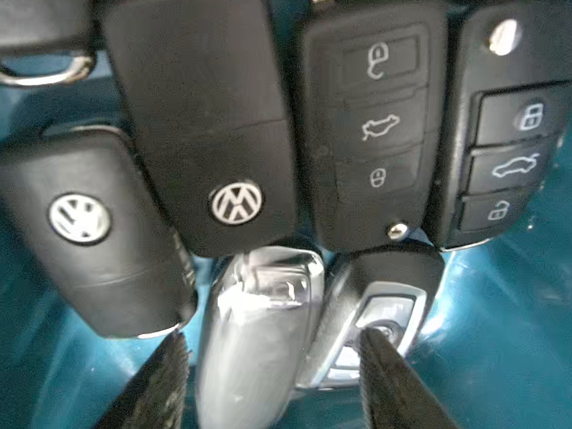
If the BMW fob seen at [375, 309] and the car key seen at [258, 345] were accidentally swapped, on which side of the BMW fob seen at [375, 309] would the car key seen at [258, 345] then be, right or left? Answer: right
Would cropping away the right half of this picture keep the BMW fob seen at [375, 309] in view? Answer: no
